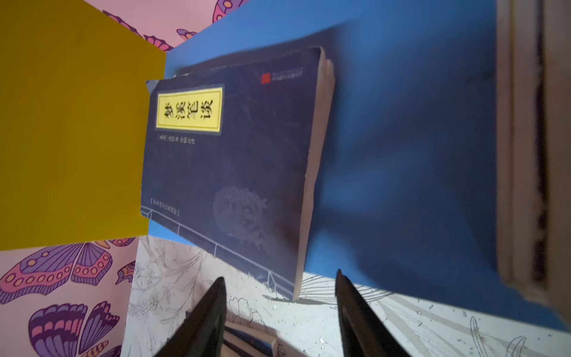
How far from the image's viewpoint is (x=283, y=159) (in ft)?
0.379

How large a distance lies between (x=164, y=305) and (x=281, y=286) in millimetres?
437

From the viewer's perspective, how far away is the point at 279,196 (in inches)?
4.58

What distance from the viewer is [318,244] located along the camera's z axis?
0.118 meters

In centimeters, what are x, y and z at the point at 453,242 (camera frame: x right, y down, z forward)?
(7.5, 2.8, 8.7)

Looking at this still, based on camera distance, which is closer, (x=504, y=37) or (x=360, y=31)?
(x=504, y=37)

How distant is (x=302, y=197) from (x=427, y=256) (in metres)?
0.063

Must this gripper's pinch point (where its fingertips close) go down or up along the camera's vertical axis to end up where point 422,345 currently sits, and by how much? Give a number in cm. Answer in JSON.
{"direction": "down", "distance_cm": 10.8}

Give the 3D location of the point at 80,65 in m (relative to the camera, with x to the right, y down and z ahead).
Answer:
(-0.176, -0.089, 0.176)

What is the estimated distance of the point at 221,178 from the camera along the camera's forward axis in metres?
0.145

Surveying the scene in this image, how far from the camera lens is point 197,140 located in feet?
0.532

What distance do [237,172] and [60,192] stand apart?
0.505 ft

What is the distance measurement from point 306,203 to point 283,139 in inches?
1.44

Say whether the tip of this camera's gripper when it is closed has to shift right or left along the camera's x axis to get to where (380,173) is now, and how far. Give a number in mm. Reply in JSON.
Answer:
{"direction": "right", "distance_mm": 53}

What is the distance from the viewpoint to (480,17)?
0.090m

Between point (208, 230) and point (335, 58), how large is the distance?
142mm

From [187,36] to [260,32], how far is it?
33.5cm

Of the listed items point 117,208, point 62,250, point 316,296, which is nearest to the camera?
point 117,208

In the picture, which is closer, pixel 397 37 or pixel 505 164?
pixel 505 164

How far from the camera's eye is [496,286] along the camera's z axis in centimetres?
7.9

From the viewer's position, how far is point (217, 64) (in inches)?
7.45

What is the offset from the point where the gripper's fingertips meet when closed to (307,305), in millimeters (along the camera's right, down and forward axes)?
(37, 111, 167)

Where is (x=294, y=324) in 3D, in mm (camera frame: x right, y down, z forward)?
(19, 187, 267)

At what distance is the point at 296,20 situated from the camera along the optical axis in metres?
0.145

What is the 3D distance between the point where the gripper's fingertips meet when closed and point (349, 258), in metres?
0.041

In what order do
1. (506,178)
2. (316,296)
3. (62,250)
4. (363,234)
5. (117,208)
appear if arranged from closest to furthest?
(506,178) < (363,234) < (117,208) < (316,296) < (62,250)

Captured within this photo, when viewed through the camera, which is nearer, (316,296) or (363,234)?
(363,234)
